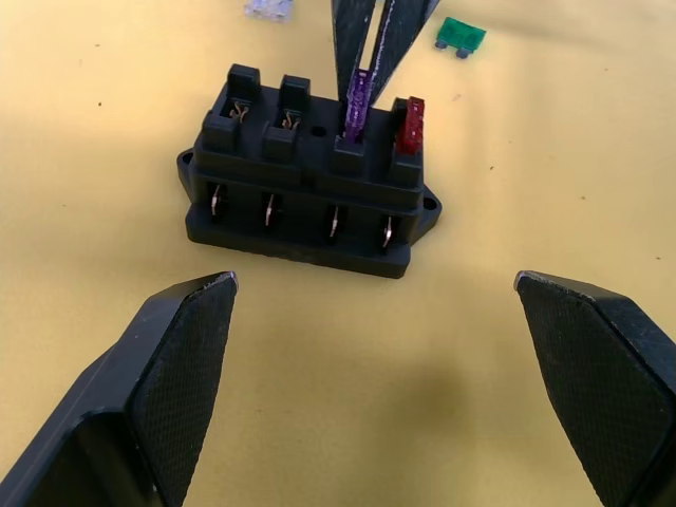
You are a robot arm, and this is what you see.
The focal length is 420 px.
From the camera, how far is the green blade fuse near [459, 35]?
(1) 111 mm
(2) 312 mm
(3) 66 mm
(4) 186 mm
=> 4
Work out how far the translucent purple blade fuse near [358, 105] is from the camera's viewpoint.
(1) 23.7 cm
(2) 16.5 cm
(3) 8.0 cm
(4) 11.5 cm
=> 4
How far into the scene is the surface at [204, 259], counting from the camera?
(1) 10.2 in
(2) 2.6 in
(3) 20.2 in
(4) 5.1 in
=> 4
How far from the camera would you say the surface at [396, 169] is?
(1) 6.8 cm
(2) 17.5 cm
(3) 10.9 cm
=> 3
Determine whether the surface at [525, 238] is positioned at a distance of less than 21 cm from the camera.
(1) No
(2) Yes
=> 2
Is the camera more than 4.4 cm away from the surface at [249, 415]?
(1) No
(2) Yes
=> 2
